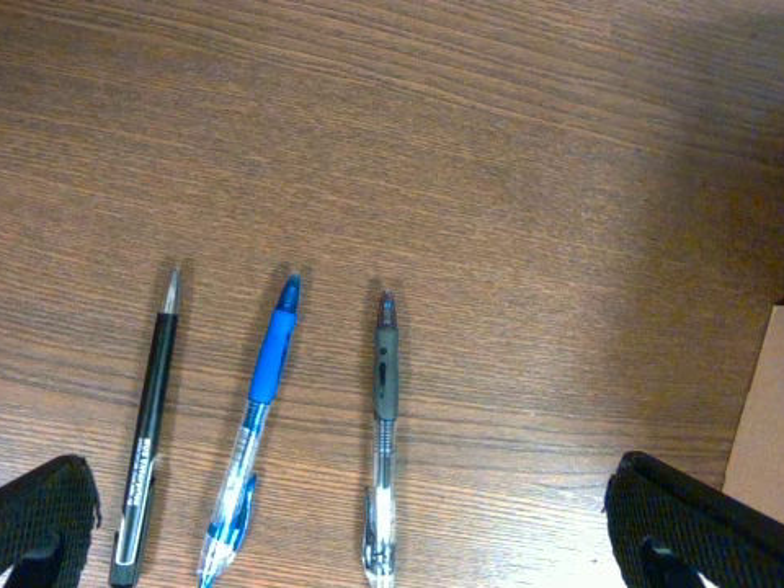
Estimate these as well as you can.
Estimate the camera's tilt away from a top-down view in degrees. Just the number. 9
